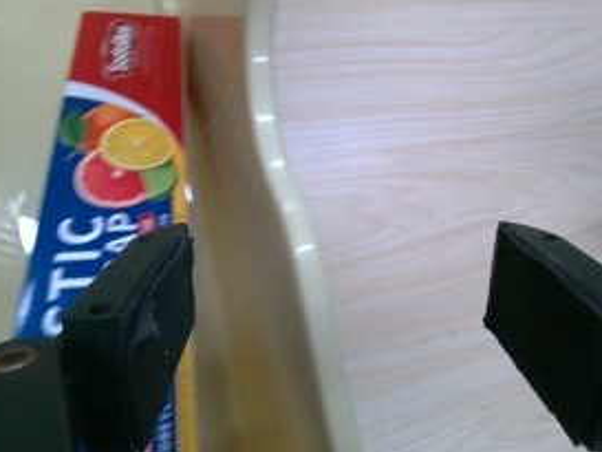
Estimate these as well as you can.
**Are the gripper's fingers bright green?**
No, they are black.

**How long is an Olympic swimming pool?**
An Olympic swimming pool is 50 metres long.

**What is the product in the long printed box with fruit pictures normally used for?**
Wrapping or covering food

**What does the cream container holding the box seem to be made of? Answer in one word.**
Plastic

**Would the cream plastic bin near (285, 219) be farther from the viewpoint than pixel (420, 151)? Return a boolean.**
false

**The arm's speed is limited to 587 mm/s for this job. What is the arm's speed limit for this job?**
587 mm/s

